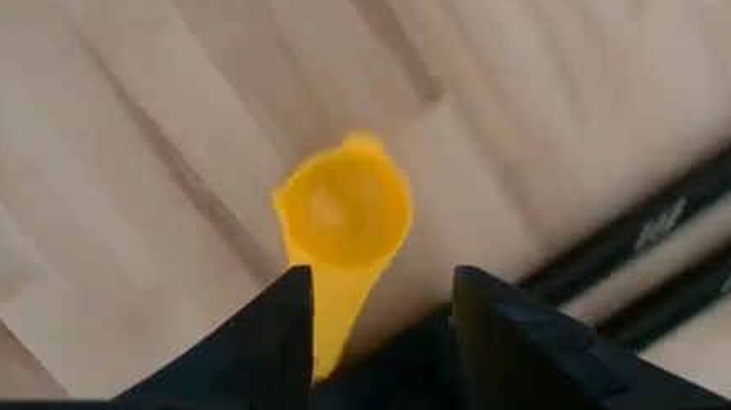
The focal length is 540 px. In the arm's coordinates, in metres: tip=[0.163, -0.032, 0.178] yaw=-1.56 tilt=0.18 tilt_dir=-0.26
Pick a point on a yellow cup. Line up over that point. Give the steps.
Yellow cup: pixel (345, 208)
Where the gripper would land: (345, 166)
Error right in the picture ≈ 0.000 m
Error up in the picture ≈ -0.022 m
Picture right, in the arm's axes = (cos(yaw), sin(yaw)) = (cos(-1.56), sin(-1.56)) = (0.011, -1.000)
Picture up, in the arm's axes = (-sin(yaw), cos(yaw)) = (1.000, 0.011)
Move = error right * picture right + error up * picture up = 0.000 * (0.011, -1.000) + (-0.022) * (1.000, 0.011) = (-0.022, 0.000) m
New position = tip + move = (0.163, -0.032) + (-0.022, 0.000) = (0.141, -0.032) m
Distance to move = sqrt((-0.022)^2 + 0.000^2) = 0.022 m
Lined up to begin with (within 0.02 m)? 0.022 >= 0.02, so no
